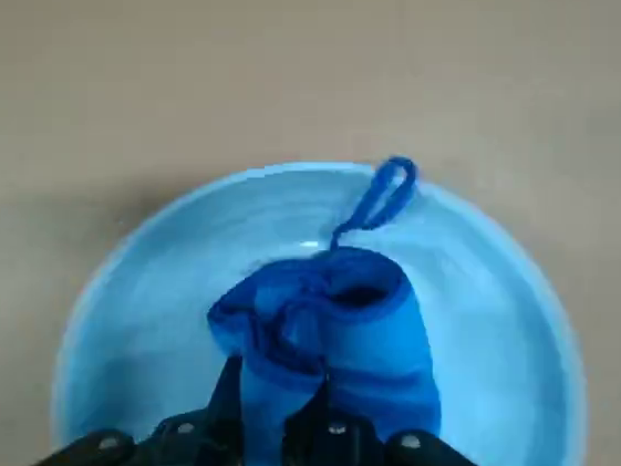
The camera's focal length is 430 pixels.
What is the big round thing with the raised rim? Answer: It looks like a plate or shallow dish.
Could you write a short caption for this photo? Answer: A robot gripper holds a folded cloth with a hanging loop over a round dish.
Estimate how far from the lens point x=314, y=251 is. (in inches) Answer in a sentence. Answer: It's about 6.8 inches away.
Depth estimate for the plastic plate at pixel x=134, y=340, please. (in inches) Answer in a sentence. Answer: Its depth is about 6.7 inches.
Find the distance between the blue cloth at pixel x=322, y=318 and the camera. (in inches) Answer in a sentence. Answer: I'd estimate 5.3 inches.
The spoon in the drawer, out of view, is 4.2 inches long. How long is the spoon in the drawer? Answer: The spoon in the drawer is 4.2 inches long.
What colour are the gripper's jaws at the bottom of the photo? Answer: Black
